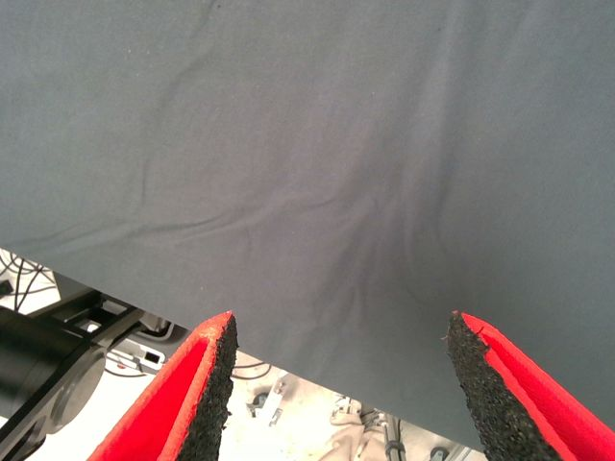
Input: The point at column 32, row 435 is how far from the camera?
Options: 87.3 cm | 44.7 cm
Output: 44.7 cm
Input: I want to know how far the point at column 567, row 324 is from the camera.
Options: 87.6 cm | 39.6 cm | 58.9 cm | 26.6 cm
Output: 26.6 cm
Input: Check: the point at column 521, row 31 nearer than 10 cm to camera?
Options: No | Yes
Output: No
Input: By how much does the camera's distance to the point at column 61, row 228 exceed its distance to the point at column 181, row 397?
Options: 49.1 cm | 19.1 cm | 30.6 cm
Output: 19.1 cm
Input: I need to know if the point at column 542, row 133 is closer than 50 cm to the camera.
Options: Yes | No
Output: Yes
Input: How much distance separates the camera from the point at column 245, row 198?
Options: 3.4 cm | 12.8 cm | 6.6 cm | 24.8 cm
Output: 24.8 cm
